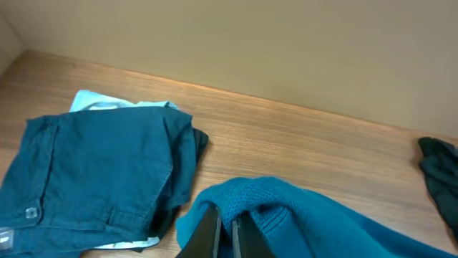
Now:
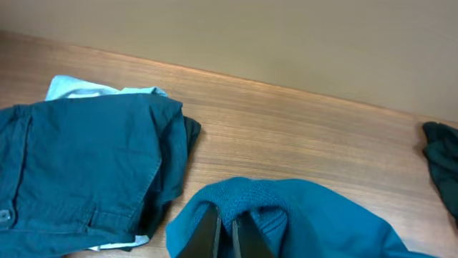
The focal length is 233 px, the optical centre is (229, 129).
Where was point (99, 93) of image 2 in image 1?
[117, 106]
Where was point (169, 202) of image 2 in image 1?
[179, 206]
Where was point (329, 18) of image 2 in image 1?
[325, 42]
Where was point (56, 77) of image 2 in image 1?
[79, 91]
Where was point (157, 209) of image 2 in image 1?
[168, 212]
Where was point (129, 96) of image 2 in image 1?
[144, 108]
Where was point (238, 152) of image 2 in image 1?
[243, 162]
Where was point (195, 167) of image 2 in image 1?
[203, 175]
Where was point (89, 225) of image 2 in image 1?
[107, 223]
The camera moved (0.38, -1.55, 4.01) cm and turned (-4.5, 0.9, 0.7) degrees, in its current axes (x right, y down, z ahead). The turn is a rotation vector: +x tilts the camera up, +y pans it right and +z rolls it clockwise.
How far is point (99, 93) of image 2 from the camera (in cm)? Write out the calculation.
Match in image 1: (117, 106)
Lens distortion: small
Without the rotation = (117, 106) rotated by (4.5, -0.9, -0.7) degrees = (111, 89)
Parallax in x = 111 - 99 = 12 px
Pixels from centre = 111 - 229 = -118 px
Depth = (focal length × move right - pixels from centre × move ahead) / parallax = (233 × 0.38 - (-118) × 4.01) / 12 = (88.54 - (-473.18)) / 12 = 561.72 / 12 = 46.8 cm
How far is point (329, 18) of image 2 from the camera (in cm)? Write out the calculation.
Match in image 1: (325, 42)
Lens distortion: small
Without the rotation = (325, 42) rotated by (4.5, -0.9, -0.7) degrees = (323, 20)
Parallax in x = 323 - 329 = -6 px, too small to triangulate
Estimated depth ≈ 41.7 cm
